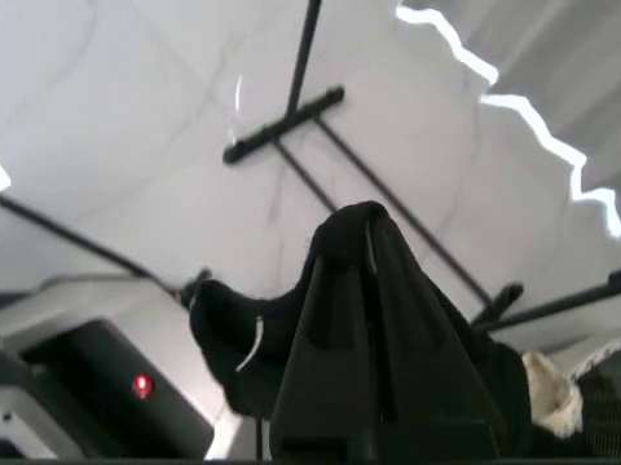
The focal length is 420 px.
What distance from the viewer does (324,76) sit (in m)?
1.236

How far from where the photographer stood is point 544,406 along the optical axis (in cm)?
53.6

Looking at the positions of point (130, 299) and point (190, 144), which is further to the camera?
point (190, 144)

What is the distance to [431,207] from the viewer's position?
1.155m

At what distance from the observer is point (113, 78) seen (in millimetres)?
1088

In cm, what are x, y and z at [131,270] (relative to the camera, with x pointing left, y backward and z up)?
(39.2, -92.1, -8.4)

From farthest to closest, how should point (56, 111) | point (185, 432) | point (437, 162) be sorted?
1. point (437, 162)
2. point (56, 111)
3. point (185, 432)

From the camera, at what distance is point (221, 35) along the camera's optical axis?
1.206 meters

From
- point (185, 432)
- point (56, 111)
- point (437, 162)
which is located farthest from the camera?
point (437, 162)

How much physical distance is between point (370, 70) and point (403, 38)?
0.199 m

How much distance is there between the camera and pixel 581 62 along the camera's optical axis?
3.767ft

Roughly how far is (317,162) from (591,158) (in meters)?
0.867

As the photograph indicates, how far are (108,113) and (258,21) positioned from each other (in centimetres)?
52.4

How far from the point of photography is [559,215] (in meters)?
1.240

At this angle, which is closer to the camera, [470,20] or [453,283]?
[453,283]

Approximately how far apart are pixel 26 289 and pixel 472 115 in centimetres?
127.6

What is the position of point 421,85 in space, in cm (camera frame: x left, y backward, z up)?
(-34.7, -130.2, 46.1)

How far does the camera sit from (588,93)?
1.172 m

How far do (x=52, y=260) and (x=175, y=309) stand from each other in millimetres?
397

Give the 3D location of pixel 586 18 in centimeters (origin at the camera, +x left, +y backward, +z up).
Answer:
(-72.9, -107.0, 56.5)

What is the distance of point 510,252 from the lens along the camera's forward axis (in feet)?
3.795

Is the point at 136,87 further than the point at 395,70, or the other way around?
the point at 395,70

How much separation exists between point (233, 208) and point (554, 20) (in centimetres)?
101.0
